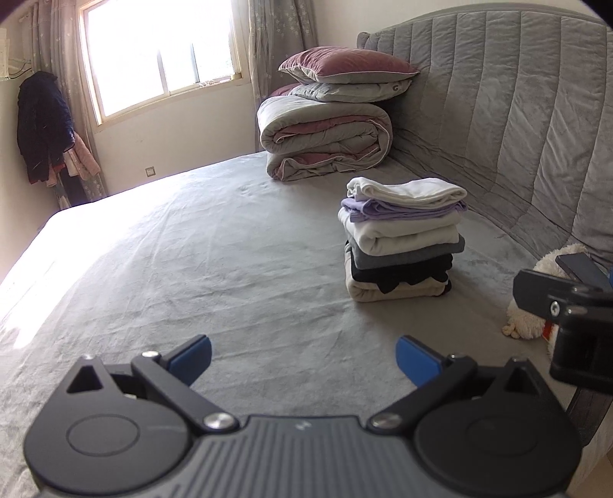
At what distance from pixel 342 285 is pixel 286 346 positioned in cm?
17.1

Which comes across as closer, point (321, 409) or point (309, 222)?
point (321, 409)

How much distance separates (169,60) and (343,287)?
2.623 meters

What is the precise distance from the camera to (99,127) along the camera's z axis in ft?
6.138

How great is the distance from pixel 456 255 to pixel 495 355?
26.2cm

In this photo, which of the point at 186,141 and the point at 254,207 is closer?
the point at 254,207

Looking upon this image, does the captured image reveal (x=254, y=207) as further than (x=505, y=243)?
Yes

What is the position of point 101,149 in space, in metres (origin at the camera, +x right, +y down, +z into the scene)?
(-1.848, -1.104, 1.980)

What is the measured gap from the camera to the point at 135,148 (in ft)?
6.851

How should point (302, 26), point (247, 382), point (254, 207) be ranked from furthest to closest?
1. point (302, 26)
2. point (254, 207)
3. point (247, 382)

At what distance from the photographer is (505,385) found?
64mm

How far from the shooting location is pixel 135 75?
71.12 inches

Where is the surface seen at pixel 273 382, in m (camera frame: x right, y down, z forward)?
(-0.043, 0.166, 0.399)

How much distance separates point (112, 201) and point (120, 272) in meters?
0.862

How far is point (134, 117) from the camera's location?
1.943 meters

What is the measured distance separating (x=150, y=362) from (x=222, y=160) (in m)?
2.579

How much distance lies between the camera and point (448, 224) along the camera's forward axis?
1.321ft

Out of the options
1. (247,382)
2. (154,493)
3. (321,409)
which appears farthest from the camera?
(247,382)

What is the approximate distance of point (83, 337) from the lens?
0.502 meters

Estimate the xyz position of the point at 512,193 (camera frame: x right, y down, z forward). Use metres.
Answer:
(0.553, -0.201, 0.588)

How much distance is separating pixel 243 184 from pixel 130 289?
62.6cm

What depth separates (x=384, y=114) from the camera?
944 millimetres

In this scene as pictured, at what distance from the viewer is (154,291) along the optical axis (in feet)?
2.000
